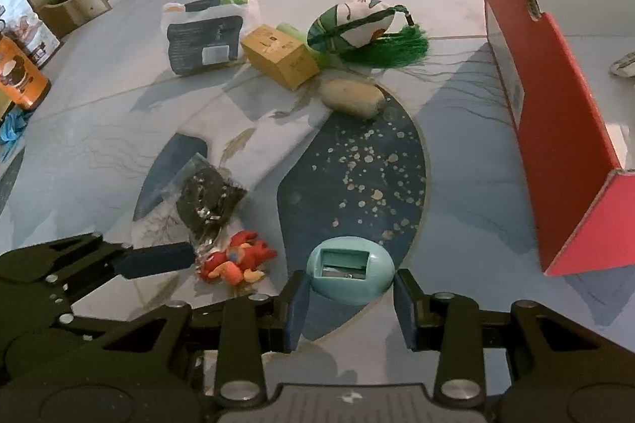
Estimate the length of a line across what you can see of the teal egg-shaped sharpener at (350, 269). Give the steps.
True span ≈ 2.4 cm
Opposite edges: (342, 303), (358, 238)
Apparent span = sqrt((358 - 342)^2 + (303 - 238)^2) = 67 px
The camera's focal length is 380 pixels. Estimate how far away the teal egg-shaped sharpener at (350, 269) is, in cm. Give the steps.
Distance = focal length * true span / apparent span = 380 * 2.4 / 67 = 13.6 cm
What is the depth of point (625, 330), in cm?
15.8
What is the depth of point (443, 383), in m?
0.06
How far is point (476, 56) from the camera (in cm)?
27.9
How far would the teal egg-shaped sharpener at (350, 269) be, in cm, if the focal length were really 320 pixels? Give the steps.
Distance = focal length * true span / apparent span = 320 * 2.4 / 67 = 11.5 cm
